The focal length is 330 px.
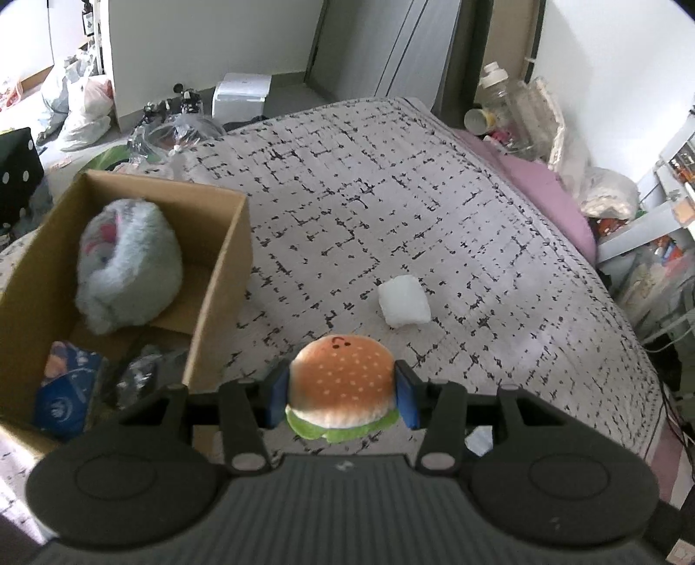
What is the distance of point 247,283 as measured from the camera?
26.0cm

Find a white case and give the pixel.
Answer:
(241, 94)

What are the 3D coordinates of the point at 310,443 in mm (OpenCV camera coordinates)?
(-25, 115, 223)

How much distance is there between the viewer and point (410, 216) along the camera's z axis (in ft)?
1.216

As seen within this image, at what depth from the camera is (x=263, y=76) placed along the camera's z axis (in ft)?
3.520

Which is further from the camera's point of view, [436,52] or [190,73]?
[190,73]

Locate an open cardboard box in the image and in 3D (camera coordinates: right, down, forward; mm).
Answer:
[220, 278], at (-71, -7, 179)

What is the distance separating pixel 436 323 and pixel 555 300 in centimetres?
19.8

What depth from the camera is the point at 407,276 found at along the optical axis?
290mm

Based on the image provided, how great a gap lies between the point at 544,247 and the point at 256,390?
45.7 centimetres

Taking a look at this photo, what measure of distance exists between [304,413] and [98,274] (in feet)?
0.579

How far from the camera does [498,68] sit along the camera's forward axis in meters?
0.505

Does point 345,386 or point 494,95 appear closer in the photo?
point 345,386

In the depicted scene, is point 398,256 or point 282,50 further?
point 282,50

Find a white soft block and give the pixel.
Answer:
(404, 300)

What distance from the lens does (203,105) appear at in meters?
1.022

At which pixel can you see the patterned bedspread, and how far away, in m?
[391,196], 0.378 m

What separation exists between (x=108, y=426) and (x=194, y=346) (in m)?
0.090

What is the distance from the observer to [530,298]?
35.5 cm

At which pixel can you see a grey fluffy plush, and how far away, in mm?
(126, 270), 181 mm

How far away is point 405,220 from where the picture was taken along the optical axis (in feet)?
1.201

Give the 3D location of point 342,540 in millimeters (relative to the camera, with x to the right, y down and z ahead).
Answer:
(0, 39, 40)

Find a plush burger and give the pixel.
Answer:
(341, 387)
